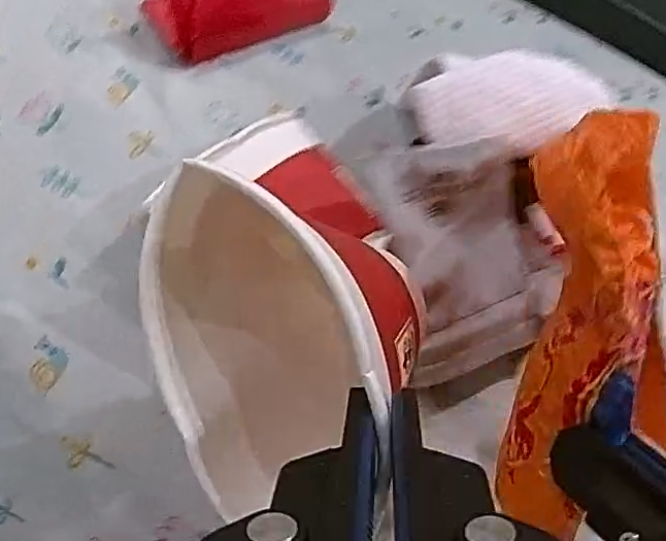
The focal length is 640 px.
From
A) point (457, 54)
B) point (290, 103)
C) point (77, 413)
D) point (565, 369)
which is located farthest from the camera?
point (457, 54)

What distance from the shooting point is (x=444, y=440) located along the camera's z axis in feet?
0.825

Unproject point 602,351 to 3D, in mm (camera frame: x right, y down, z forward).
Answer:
(64, 20, 141)

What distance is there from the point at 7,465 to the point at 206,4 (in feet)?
0.718

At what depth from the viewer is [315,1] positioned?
0.316m

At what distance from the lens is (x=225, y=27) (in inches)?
11.49

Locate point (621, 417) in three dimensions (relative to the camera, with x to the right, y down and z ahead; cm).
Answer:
(6.8, 3.6, 13.7)

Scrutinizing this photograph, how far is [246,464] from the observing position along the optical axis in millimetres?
161

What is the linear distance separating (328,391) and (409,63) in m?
0.242

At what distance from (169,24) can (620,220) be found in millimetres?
235

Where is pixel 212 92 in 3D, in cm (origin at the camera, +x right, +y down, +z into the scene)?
(-5.8, -8.4, 29.1)

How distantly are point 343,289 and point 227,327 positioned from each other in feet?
0.169

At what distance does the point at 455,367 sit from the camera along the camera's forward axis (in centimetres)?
24.8

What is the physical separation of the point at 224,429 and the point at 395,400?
63mm

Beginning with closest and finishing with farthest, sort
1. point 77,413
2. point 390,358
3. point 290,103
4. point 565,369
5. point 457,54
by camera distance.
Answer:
point 390,358 < point 565,369 < point 77,413 < point 290,103 < point 457,54

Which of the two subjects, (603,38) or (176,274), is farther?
(603,38)

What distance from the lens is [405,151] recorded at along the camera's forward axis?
0.241 m

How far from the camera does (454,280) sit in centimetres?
23.8

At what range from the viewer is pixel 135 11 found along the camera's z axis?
11.70 inches

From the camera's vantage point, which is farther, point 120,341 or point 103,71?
point 103,71

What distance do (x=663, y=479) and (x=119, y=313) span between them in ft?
0.637

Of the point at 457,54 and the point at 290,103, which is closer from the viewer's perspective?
the point at 290,103

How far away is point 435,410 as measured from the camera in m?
0.256
